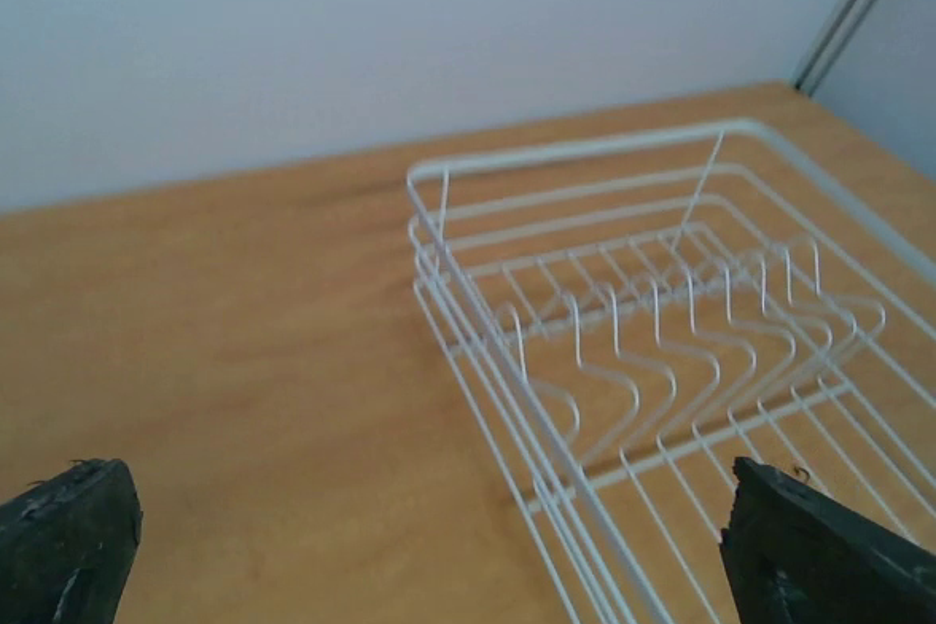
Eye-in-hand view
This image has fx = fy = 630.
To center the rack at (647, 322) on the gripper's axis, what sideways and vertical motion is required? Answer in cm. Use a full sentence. The sideways and vertical offset from the gripper's axis to the rack at (647, 322) is 16.8 centimeters right and 16.9 centimeters down.
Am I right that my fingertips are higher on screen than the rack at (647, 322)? No.
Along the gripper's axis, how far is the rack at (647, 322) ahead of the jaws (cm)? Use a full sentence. Depth-wise, along the approach, the rack at (647, 322) lies in front of the fingers by 34.9 centimeters.
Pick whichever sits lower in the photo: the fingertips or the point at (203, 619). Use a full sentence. In the photo, the point at (203, 619) appears lower than the fingertips.
